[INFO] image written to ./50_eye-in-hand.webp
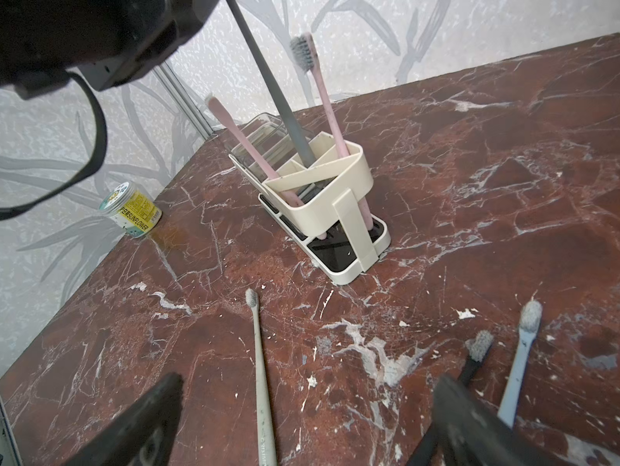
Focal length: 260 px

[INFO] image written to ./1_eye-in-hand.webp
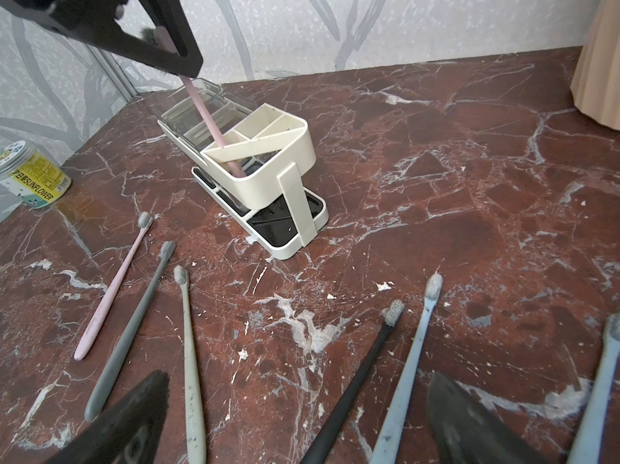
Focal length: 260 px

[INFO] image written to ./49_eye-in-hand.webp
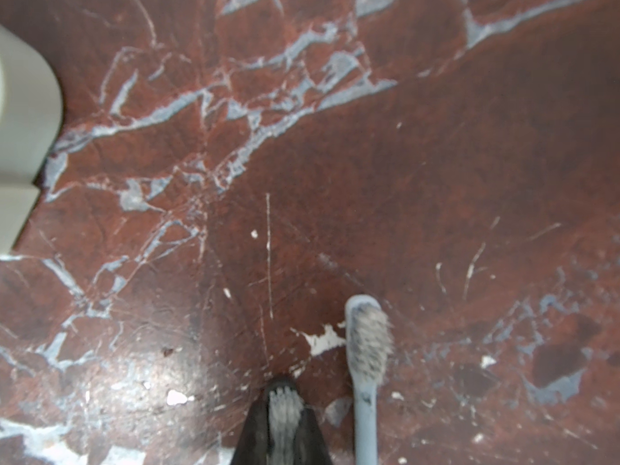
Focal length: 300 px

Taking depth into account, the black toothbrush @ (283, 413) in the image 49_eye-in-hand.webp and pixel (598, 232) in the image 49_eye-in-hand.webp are 0.106 m apart.
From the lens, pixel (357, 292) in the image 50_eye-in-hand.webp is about 0.273 m away.
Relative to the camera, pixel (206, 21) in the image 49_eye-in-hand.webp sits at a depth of 0.081 m.
